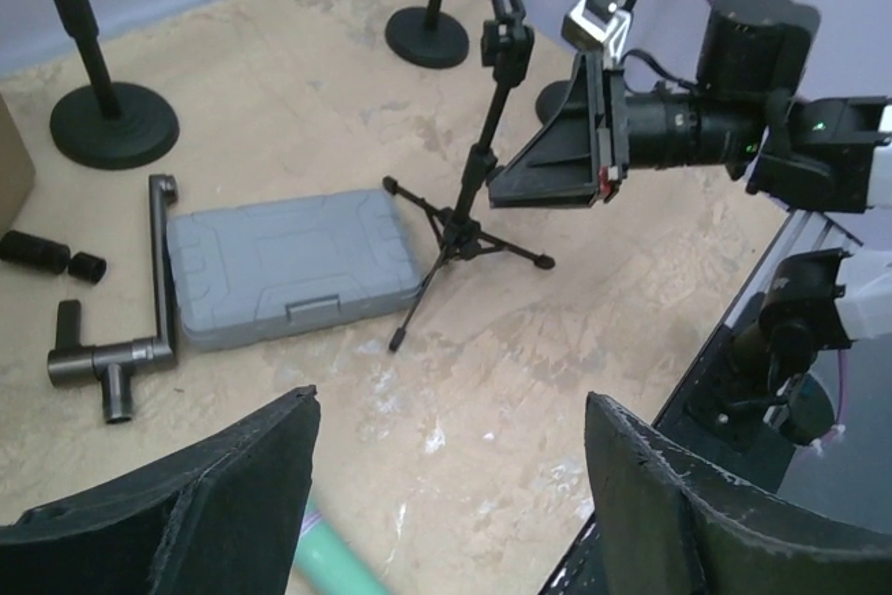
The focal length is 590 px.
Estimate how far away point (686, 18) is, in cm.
73.8
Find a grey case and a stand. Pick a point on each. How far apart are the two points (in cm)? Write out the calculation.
Grey case: at (299, 265), depth ≈ 49.4 cm
Stand: at (428, 40), depth ≈ 74.3 cm
Difference in the image plane ≈ 31.7 cm
Depth difference = 74.3 - 49.4 = 24.9 cm
Distance = sqrt(difference in the image plane^2 + depth difference^2) = sqrt(31.7^2 + 24.9^2) = 40.3 cm
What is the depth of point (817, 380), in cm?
61.9
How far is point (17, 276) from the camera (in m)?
0.477
